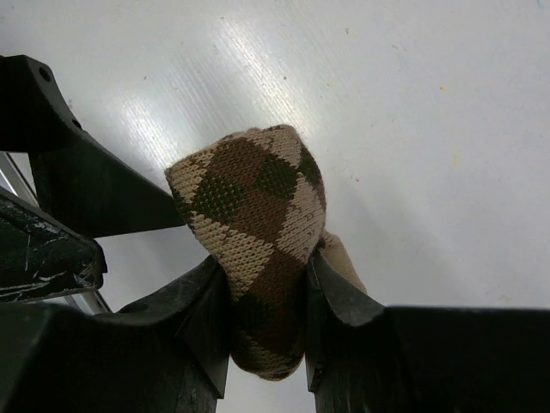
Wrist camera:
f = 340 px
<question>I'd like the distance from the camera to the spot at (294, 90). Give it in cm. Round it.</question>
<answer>33 centimeters</answer>
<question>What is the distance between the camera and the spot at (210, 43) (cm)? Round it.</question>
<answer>34 centimeters</answer>
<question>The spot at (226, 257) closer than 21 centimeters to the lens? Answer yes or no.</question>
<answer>Yes</answer>
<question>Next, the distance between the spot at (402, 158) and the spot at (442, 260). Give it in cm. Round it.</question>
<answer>11 centimeters</answer>
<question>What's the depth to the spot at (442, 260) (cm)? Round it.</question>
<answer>33 centimeters</answer>
